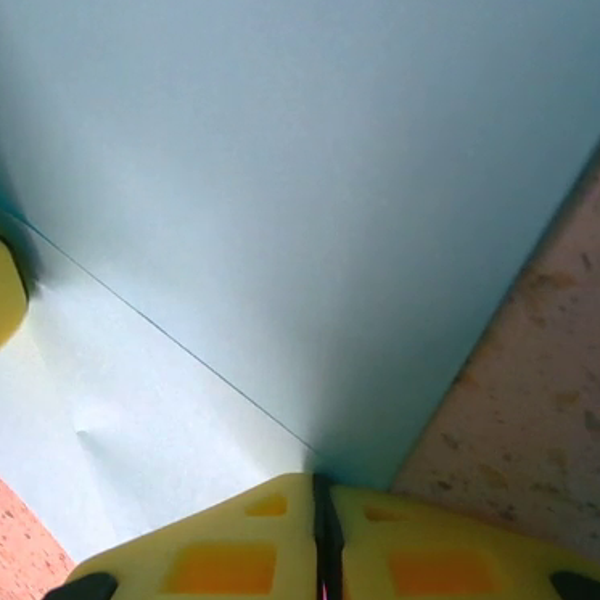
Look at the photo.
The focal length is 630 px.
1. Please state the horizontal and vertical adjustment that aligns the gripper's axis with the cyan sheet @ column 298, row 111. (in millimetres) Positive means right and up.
[-4, +58]
